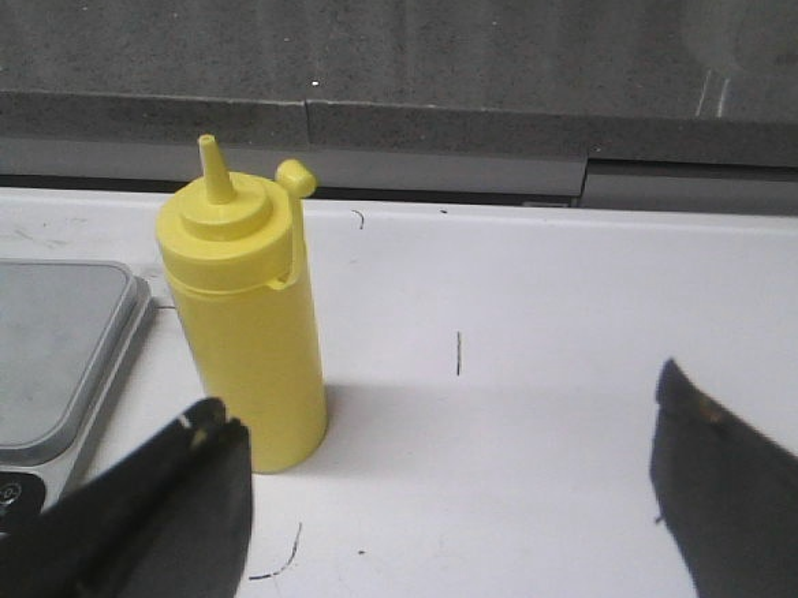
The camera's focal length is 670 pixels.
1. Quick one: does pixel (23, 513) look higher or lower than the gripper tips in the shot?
lower
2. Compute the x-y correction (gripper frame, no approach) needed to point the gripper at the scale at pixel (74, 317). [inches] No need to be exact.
left: 9 in, down: 4 in
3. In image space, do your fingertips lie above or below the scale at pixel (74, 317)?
below
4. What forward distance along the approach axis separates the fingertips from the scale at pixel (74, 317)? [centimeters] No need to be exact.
28 cm
